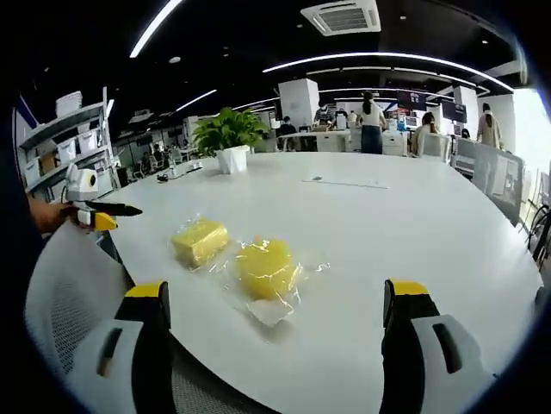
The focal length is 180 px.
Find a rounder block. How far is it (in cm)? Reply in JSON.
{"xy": [265, 269], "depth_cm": 20.8}
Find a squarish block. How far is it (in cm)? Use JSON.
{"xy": [200, 241], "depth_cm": 28.8}
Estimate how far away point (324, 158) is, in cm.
102.6
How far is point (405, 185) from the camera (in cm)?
50.2
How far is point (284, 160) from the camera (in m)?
1.077
